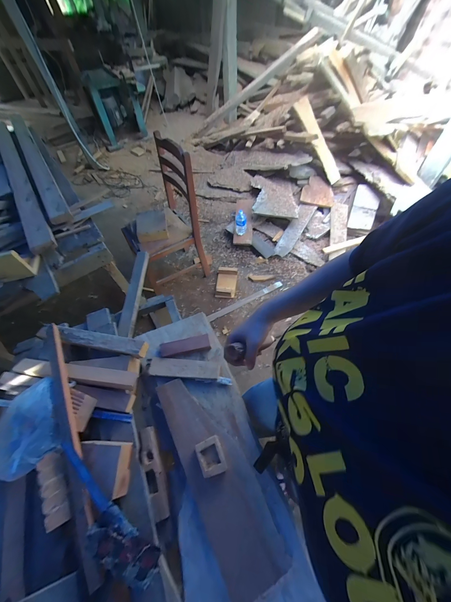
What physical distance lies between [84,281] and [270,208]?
171.6 cm

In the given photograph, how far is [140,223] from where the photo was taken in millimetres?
1594

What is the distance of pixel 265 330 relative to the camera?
1.408 feet

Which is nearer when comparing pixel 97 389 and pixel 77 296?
pixel 97 389

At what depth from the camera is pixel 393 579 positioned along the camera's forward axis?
0.443 feet

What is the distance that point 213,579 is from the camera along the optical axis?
53.2cm

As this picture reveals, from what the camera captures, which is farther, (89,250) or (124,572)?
(89,250)

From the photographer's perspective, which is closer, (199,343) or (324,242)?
(199,343)

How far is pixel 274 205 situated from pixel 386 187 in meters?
1.155

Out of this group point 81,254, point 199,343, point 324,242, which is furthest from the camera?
point 324,242

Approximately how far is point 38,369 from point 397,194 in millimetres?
2944

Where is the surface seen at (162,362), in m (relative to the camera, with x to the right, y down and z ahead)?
(-0.223, 0.216, 0.805)

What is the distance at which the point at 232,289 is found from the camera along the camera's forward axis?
1.810m

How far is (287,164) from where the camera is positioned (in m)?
2.393

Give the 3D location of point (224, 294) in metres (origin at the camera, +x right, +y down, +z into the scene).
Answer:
(-0.009, -0.047, 1.785)

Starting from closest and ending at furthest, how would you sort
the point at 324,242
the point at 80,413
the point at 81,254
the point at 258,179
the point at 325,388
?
the point at 325,388 → the point at 80,413 → the point at 81,254 → the point at 324,242 → the point at 258,179

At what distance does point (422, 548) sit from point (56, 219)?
156.7 cm

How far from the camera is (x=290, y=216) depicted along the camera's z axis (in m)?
2.181

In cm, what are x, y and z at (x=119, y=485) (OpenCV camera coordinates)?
(-25.7, 45.0, 55.6)

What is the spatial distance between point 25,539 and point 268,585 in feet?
1.865

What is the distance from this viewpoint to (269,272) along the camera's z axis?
1.950 meters

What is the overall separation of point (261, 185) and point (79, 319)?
7.327 feet

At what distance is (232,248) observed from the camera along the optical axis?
2.107 meters
